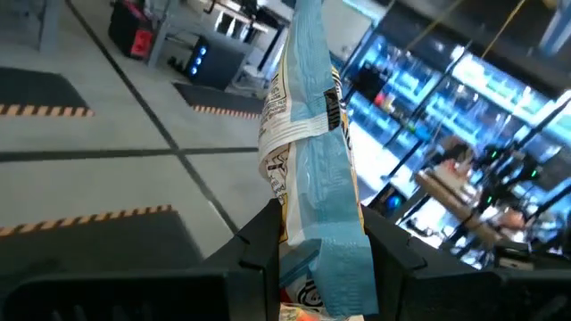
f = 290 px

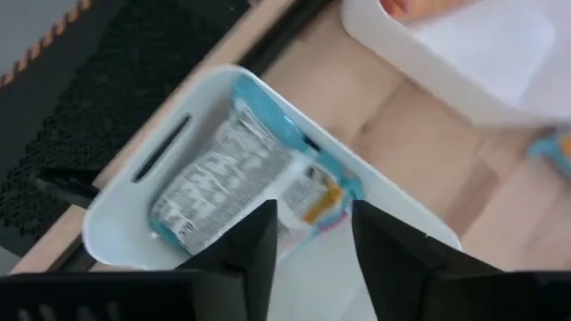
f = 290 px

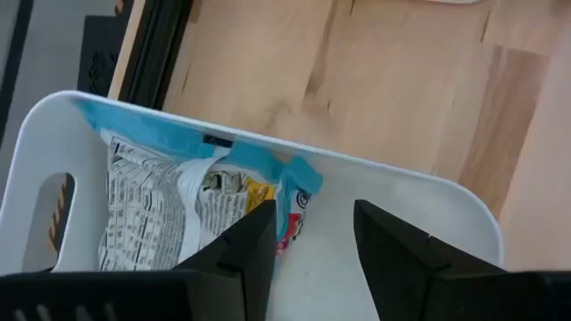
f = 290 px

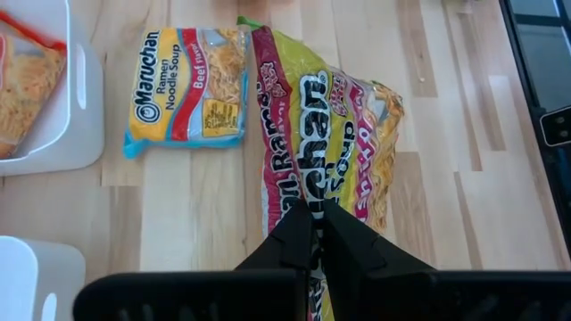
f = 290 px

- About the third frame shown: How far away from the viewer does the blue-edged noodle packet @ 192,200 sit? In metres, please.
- ~0.12 m
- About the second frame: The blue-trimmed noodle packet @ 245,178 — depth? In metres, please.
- ~0.19 m
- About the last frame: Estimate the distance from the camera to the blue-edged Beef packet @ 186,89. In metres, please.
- ~0.28 m
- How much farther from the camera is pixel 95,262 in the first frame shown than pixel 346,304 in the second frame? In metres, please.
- 0.90 m
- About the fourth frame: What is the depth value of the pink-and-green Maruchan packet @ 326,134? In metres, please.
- ~0.10 m
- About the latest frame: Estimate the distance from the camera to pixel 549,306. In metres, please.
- ~0.04 m
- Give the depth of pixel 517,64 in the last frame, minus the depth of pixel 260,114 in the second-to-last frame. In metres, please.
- 0.22 m
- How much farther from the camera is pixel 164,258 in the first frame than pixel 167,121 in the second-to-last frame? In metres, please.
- 1.20 m
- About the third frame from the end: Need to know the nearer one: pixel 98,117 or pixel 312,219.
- pixel 312,219
